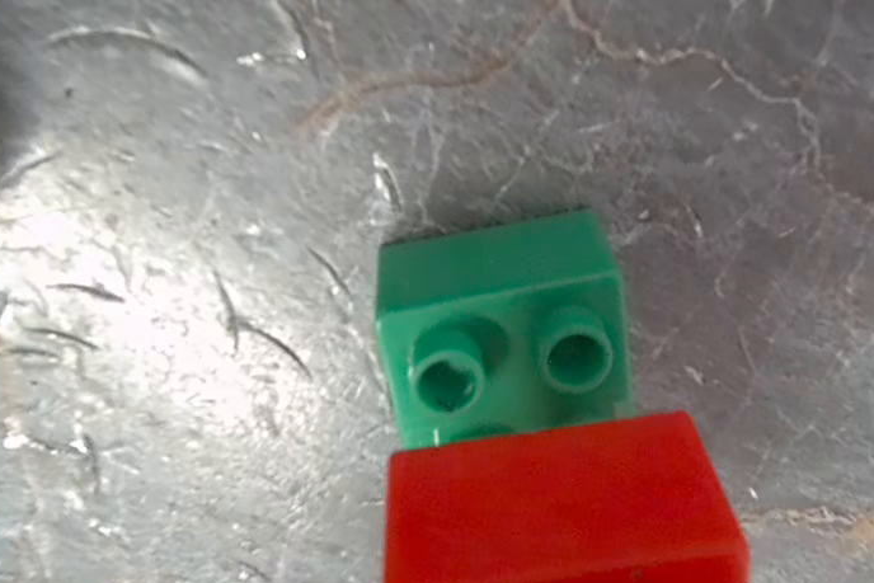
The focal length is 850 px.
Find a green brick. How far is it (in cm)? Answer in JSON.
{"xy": [499, 308], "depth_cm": 10.7}
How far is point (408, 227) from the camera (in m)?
0.121
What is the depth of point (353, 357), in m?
0.128
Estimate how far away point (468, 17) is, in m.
0.110
